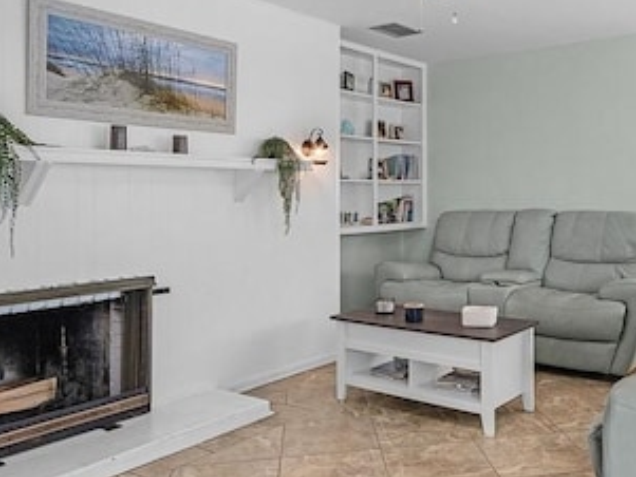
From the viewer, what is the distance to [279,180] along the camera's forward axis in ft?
14.5

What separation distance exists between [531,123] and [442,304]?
6.19 feet

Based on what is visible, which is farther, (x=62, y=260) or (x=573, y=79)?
(x=573, y=79)

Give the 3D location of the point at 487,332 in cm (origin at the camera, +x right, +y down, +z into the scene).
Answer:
(88, 49, 333)

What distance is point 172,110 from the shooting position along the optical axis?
13.1 ft

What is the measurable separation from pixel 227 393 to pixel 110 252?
105cm

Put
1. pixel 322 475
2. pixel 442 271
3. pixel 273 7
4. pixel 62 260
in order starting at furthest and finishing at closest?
pixel 442 271, pixel 273 7, pixel 62 260, pixel 322 475

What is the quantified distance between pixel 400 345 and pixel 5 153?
209cm

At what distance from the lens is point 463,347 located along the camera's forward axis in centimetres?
339

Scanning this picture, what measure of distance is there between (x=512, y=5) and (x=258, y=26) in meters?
1.68

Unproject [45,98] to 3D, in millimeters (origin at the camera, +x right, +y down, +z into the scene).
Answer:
(-1292, -701, 3508)

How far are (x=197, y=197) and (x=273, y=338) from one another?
1114mm

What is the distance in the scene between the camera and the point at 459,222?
18.2ft

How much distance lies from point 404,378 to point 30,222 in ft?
6.79

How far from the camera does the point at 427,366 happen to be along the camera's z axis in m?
3.71

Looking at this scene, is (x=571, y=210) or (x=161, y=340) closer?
(x=161, y=340)

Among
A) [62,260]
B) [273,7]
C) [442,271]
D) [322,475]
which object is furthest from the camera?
[442,271]

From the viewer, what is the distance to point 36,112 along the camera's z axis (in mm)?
3492

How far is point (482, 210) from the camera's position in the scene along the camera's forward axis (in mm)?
5676

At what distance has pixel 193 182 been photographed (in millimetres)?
4121

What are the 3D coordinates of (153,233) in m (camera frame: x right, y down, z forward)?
(-0.88, -0.04, 3.95)

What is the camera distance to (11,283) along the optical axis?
135 inches

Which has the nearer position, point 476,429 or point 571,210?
point 476,429
